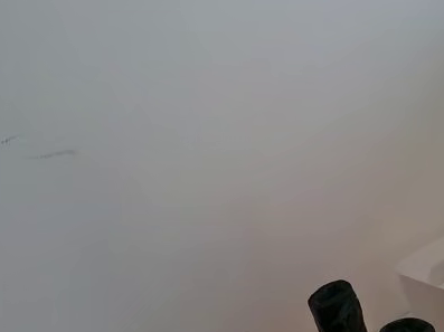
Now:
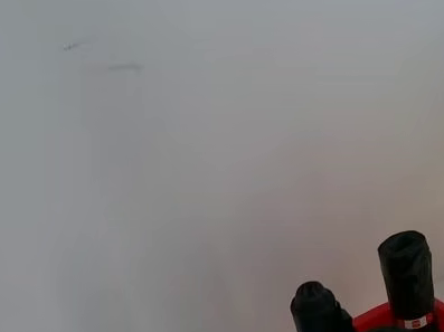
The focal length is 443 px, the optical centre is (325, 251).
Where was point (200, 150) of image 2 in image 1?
[140, 221]
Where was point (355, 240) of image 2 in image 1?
[302, 291]
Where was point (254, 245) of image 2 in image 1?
[201, 305]
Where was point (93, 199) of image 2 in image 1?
[36, 276]
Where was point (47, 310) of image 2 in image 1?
out of view
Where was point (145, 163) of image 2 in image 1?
[87, 238]
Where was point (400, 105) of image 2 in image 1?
[332, 162]
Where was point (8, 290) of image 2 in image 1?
out of view
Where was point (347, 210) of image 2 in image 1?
[291, 264]
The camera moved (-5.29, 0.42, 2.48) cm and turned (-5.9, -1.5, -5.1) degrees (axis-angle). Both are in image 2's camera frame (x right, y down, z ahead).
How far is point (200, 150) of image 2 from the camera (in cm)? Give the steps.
Match in image 1: (140, 221)
Lens distortion: small
Without the rotation = (140, 221) rotated by (5.9, 1.5, 5.1) degrees = (156, 159)
Disparity in x = 156 - 200 = -44 px
Pixels from centre = 156 - 325 = -169 px
Depth = (focal length * move right - pixels from centre * move ahead) / disparity = (443 * (-5.29) - (-169) * 2.48) / (-44) = (-2343.47 - (-419.12)) / (-44) = -1924.35 / (-44) = 43.7 cm
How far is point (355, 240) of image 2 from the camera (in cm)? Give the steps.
Match in image 1: (302, 291)
Lens distortion: small
Without the rotation = (302, 291) rotated by (5.9, 1.5, 5.1) degrees = (312, 244)
Disparity in x = 312 - 355 = -43 px
Pixels from centre = 312 - 325 = -13 px
Depth = (focal length * move right - pixels from centre * move ahead) / disparity = (443 * (-5.29) - (-13) * 2.48) / (-43) = (-2343.47 - (-32.24)) / (-43) = -2311.23 / (-43) = 53.7 cm
